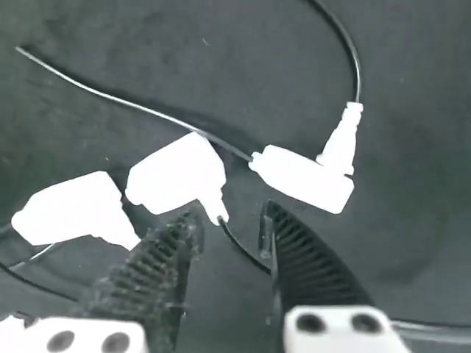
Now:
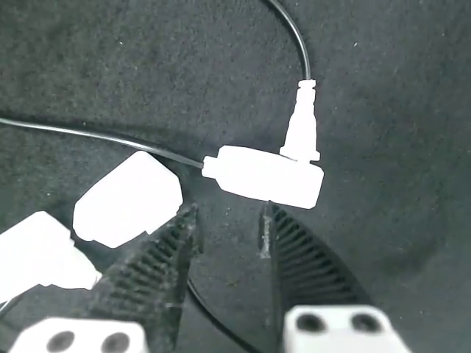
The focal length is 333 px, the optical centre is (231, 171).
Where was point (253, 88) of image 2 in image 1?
[306, 98]
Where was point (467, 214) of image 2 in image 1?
[468, 241]
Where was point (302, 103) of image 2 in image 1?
[346, 122]
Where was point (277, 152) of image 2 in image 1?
[314, 158]
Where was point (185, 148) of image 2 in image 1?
[236, 140]
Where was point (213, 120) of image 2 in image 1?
[266, 120]
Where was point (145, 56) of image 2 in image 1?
[220, 54]
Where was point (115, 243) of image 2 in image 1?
[158, 210]
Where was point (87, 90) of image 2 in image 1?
[163, 74]
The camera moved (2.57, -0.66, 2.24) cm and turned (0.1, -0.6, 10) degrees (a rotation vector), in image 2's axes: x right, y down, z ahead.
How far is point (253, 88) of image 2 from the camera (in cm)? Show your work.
Match in image 1: (306, 98)
Lens distortion: small
With the camera's turn undone = (306, 98) rotated by (-0.1, 0.6, -10) degrees = (296, 86)
Parallax in x = 296 - 253 = 43 px
Pixels from centre = 296 - 231 = 65 px
Depth = (focal length · move right - pixels from centre · move ahead) / parallax = (333 · 2.57 - 65 · 2.24) / 43 = (855.81 - 145.6) / 43 = 710.21 / 43 = 16.5 cm
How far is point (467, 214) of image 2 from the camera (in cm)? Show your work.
Match in image 1: (468, 241)
Lens distortion: small
With the camera's turn undone = (468, 241) rotated by (-0.1, 0.6, -10) degrees = (482, 199)
Parallax in x = 482 - 467 = 15 px
Pixels from centre = 482 - 231 = 251 px
Depth = (focal length · move right - pixels from centre · move ahead) / parallax = (333 · 2.57 - 251 · 2.24) / 15 = (855.81 - 562.24) / 15 = 293.57 / 15 = 19.6 cm
